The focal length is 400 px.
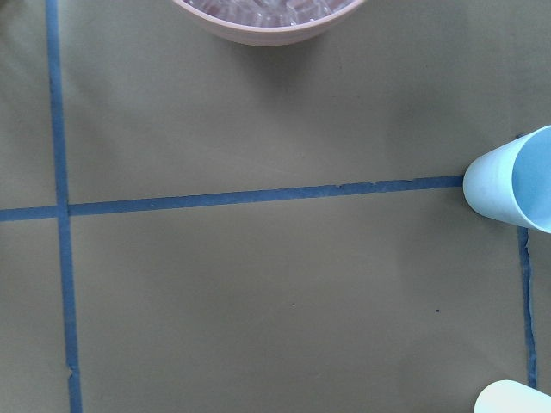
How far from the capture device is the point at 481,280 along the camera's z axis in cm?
35.9

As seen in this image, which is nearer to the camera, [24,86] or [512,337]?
[24,86]

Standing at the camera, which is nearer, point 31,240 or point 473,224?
point 31,240

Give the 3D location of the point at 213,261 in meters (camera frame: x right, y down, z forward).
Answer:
(-0.053, 0.046, 0.345)

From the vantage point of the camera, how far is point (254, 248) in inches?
13.66

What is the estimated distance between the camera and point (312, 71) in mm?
350

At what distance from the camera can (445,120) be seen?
35.7cm

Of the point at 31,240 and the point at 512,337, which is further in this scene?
the point at 512,337

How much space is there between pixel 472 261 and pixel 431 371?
10.4 centimetres

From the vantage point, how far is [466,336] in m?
0.358

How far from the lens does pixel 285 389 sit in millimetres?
348

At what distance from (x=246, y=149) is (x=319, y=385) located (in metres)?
0.215

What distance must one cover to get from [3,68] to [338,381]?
392 millimetres

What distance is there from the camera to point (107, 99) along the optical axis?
0.340 m

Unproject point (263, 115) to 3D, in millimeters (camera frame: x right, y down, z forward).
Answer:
(-11, -81, 347)

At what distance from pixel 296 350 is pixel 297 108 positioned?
21.1 cm

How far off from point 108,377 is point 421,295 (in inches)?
11.03

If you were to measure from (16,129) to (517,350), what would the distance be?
479mm

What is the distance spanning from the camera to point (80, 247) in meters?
0.339

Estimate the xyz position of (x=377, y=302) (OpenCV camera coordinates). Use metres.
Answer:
(0.090, 0.083, 0.353)

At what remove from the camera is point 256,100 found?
1.139ft
